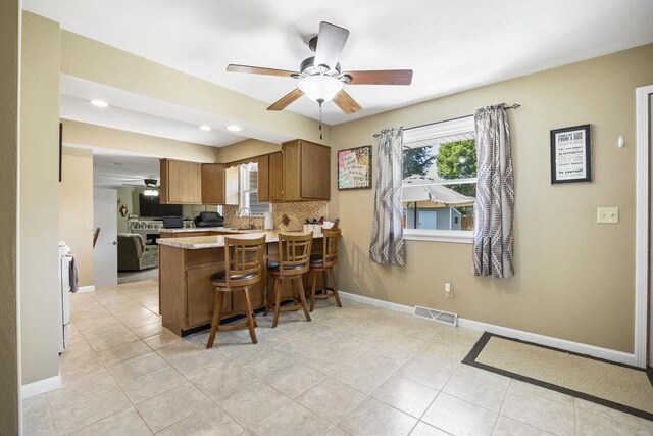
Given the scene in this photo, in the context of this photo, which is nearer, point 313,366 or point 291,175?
point 313,366

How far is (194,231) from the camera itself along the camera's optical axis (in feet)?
17.2

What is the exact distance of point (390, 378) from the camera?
211 cm

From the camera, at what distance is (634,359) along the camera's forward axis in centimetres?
224

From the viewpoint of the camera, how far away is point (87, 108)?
3.55m

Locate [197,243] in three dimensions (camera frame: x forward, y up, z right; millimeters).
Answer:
(2723, -238, -1204)

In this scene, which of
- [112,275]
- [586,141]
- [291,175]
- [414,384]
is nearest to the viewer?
[414,384]

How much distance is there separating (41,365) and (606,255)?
4.21 meters

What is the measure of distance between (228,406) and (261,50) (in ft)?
8.41

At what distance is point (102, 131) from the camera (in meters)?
4.38

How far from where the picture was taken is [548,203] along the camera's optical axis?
2.60 meters

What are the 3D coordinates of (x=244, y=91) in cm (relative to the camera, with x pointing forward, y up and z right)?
(313, 136, -88)

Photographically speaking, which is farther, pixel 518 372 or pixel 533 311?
pixel 533 311

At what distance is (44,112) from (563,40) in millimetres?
3664

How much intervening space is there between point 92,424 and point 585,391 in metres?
3.04

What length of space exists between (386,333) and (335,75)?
2379 mm

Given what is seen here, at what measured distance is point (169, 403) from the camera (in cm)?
180

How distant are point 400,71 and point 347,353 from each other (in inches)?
87.5

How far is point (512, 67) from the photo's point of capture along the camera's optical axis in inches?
102

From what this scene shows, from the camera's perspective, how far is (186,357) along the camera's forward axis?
2383 millimetres

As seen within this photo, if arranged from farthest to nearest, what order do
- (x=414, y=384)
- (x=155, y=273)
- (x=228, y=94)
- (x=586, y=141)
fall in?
(x=155, y=273), (x=228, y=94), (x=586, y=141), (x=414, y=384)

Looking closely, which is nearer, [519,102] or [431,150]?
[519,102]

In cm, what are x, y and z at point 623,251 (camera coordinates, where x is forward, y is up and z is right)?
(229, -26, 233)
